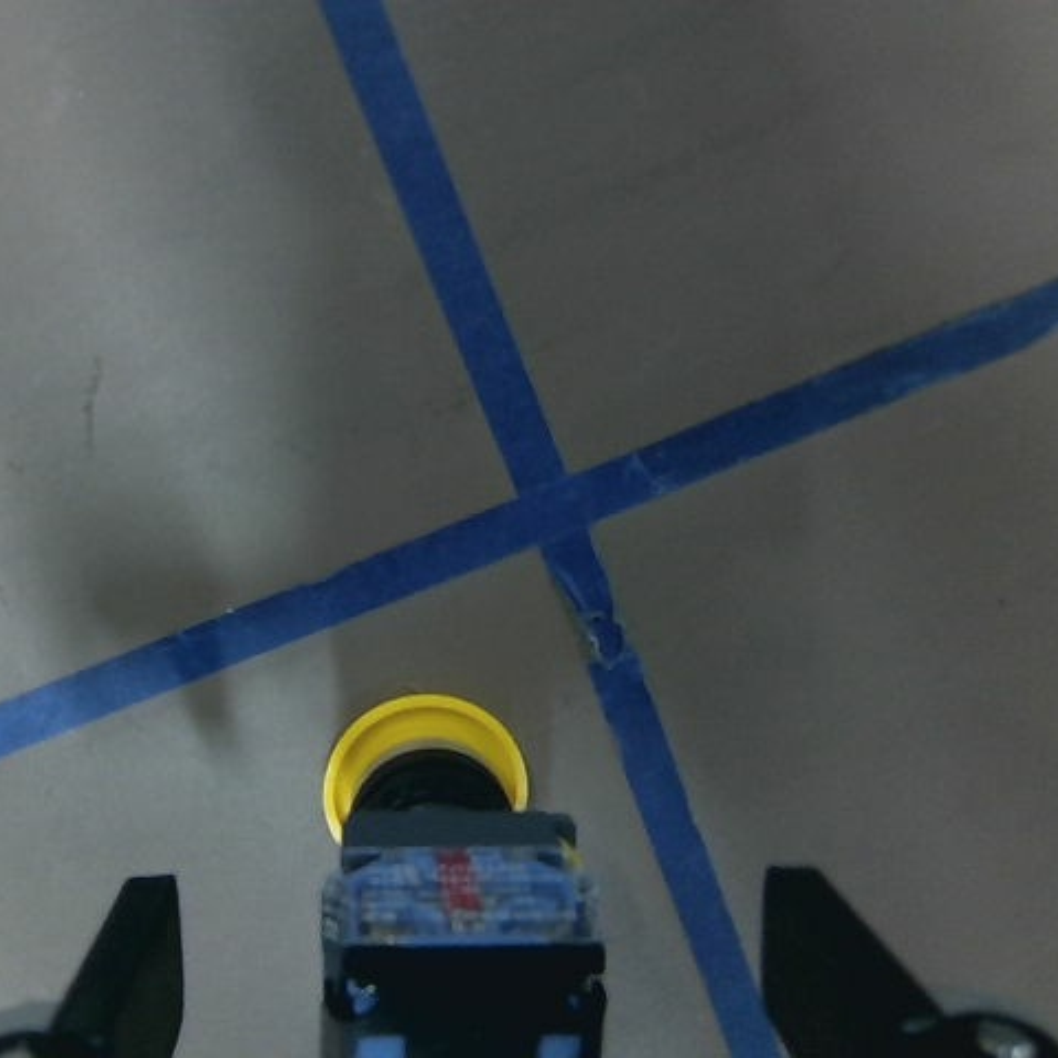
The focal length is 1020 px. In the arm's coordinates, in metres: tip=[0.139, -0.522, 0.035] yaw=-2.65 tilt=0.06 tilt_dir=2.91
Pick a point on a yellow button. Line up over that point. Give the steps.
Yellow button: pixel (428, 721)
Where the gripper would land: (464, 899)
Offset right in the picture ≈ -0.003 m
Offset up in the picture ≈ 0.016 m
Picture right, in the arm's axes = (cos(yaw), sin(yaw)) = (cos(-2.65), sin(-2.65)) = (-0.882, -0.472)
Picture up, in the arm's axes = (-sin(yaw), cos(yaw)) = (0.472, -0.882)
Move = offset right × picture right + offset up × picture up = -0.003 × (-0.882, -0.472) + 0.016 × (0.472, -0.882) = (0.010, -0.013) m
New position = tip + move = (0.139, -0.522) + (0.010, -0.013) = (0.149, -0.535) m
Length of the move = √(0.010² + (-0.013)²) = 0.016 m
Lined up already (within 0.02 m)? 0.016 < 0.02, so yes
